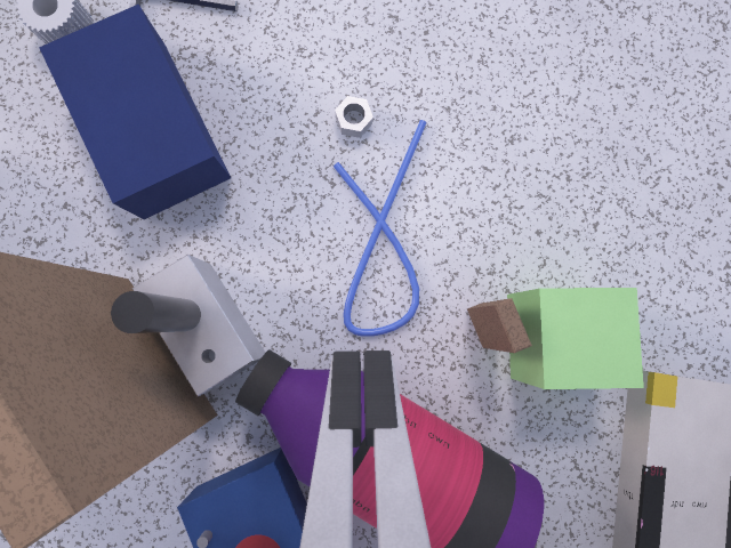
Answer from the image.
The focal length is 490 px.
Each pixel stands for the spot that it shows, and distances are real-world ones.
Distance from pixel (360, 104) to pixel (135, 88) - 11.8 centimeters
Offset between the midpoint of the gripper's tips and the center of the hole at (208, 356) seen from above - 7.1 centimeters
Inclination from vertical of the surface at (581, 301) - 90 deg
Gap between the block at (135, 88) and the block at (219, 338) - 4.0 centimeters
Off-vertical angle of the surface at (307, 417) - 60 deg
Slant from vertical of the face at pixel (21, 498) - 90 deg
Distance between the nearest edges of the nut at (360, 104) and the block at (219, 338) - 10.7 centimeters
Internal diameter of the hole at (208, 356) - 0.7 centimeters
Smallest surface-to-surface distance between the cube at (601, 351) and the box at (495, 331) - 0.7 centimeters
